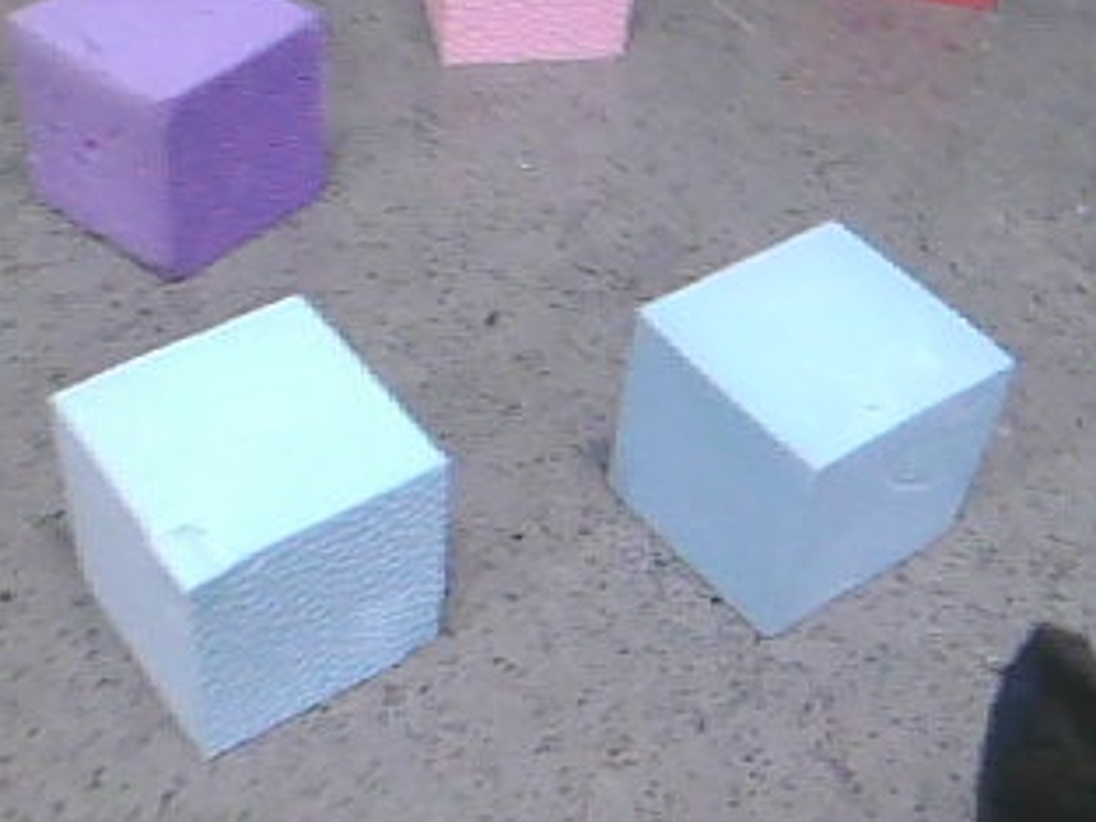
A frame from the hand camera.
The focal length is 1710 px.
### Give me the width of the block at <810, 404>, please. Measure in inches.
3.2 inches

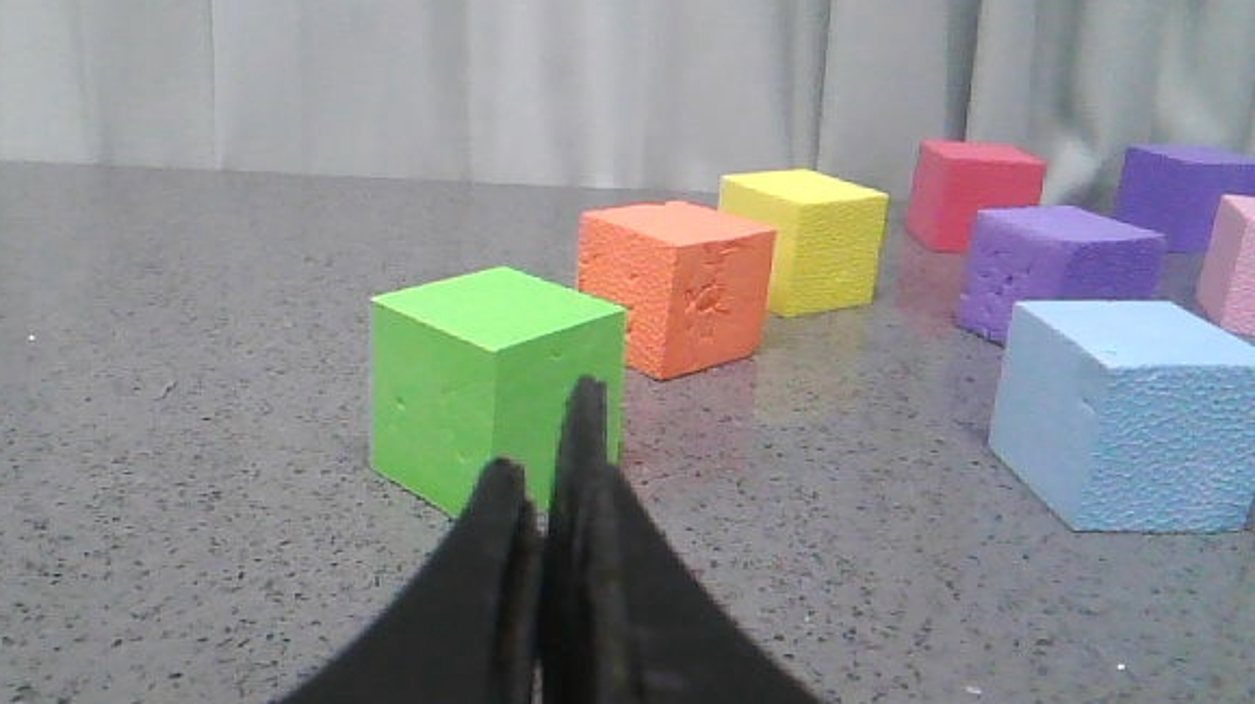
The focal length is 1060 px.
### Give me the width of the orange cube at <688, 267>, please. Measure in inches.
3.3 inches

